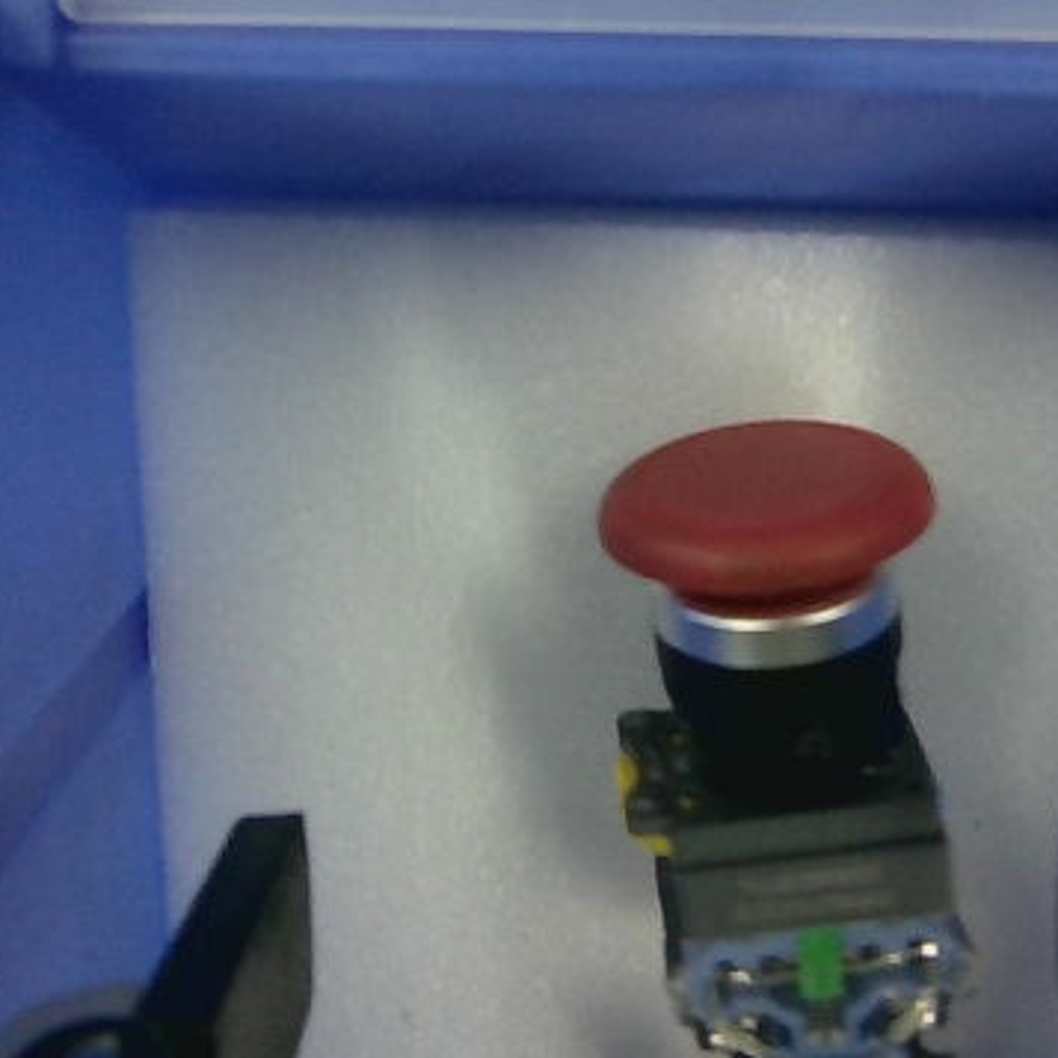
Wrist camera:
Along whichever side is longest, how long is the red button at (760,520)? Reply in plain English.
The longest side of the red button at (760,520) is approximately 0.040 m.
Tell me the distance from the viewpoint to the red button at (760,520). Reply in plain English.
The red button at (760,520) is at a depth of 0.158 m.
